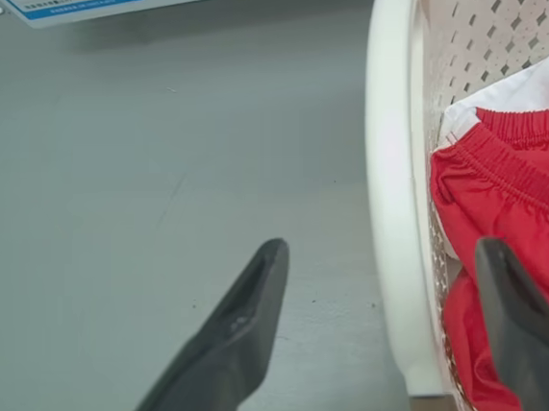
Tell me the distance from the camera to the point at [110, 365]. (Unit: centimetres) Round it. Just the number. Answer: 28
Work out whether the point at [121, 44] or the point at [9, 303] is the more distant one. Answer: point at [121, 44]
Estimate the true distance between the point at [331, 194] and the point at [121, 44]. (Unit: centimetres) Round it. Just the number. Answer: 19
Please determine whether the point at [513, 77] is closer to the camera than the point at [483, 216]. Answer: No
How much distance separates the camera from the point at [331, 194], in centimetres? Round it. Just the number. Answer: 29
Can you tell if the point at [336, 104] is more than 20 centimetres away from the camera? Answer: Yes
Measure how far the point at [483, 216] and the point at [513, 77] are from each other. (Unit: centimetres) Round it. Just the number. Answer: 9
